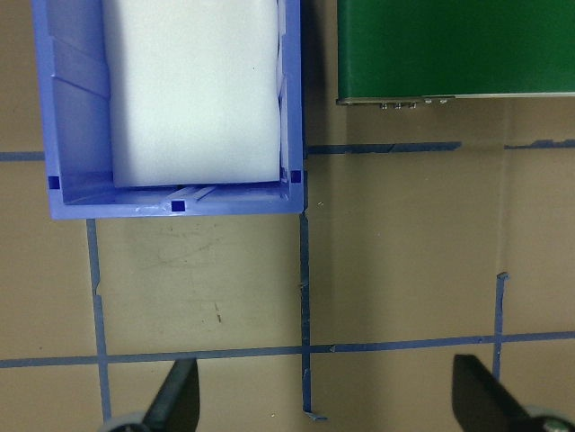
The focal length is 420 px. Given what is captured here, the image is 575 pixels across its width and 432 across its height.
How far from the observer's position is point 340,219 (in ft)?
1.58

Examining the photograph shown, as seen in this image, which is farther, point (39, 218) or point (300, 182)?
point (39, 218)

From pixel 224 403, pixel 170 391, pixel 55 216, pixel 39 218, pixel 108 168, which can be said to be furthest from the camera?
pixel 224 403

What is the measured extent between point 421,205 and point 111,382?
1.389 feet

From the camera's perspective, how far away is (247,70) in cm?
42.5

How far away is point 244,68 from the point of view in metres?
0.42

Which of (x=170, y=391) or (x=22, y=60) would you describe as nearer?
(x=170, y=391)

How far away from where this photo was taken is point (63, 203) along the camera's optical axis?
329 mm

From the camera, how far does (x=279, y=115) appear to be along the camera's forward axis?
0.43m

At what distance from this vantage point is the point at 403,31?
39.0cm

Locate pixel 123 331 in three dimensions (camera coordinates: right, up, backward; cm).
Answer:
(-19.7, -13.5, -48.9)

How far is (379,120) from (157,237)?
28.5 cm

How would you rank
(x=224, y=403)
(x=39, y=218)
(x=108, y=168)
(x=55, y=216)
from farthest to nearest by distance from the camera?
(x=224, y=403) > (x=39, y=218) > (x=108, y=168) > (x=55, y=216)

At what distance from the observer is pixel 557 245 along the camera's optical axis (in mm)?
501

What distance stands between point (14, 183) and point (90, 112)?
156 mm

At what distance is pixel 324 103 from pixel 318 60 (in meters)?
0.05

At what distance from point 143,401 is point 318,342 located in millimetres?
224

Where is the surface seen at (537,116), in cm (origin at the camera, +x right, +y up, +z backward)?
(28.4, 11.5, -47.8)

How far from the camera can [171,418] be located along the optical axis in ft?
0.36

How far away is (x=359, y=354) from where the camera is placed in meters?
0.51

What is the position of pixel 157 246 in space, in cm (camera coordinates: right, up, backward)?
(-15.3, -3.4, -47.6)

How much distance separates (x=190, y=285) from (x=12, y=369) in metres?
0.23

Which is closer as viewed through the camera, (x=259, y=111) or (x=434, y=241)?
(x=259, y=111)
